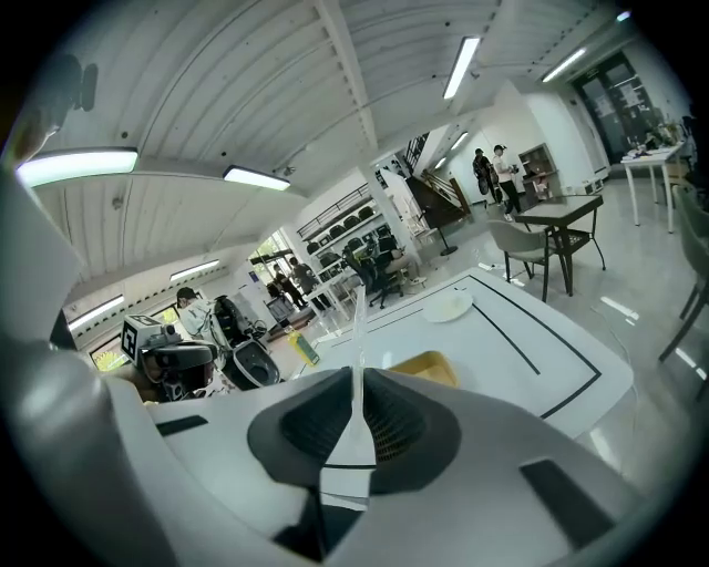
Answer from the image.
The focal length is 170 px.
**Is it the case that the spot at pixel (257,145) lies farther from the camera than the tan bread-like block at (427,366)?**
Yep.

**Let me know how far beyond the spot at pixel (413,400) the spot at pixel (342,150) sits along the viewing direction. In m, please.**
Approximately 2.80m.

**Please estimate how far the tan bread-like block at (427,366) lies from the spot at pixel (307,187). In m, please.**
Approximately 4.48m.

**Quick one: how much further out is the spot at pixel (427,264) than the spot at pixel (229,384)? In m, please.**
Approximately 2.06m.

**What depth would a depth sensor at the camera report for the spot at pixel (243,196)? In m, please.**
Approximately 2.49m.

